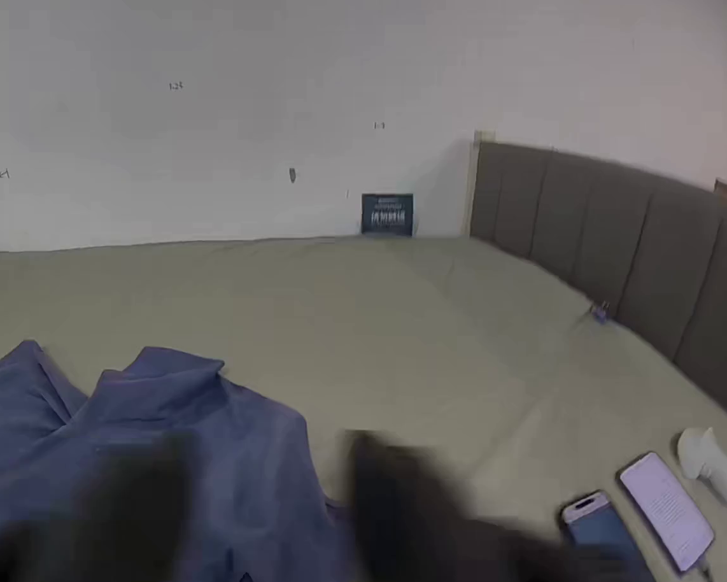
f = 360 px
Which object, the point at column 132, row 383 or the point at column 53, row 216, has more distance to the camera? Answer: The point at column 53, row 216.
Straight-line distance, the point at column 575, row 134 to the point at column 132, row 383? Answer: ~1645 mm.
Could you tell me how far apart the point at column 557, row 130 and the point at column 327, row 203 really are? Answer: ~969 mm.
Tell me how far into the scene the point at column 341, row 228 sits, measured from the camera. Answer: ~1138 mm.
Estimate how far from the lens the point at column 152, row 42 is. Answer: ~736 mm.
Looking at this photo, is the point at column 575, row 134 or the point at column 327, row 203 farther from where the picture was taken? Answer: The point at column 575, row 134.
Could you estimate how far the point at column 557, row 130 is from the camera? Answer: ~1232 mm.
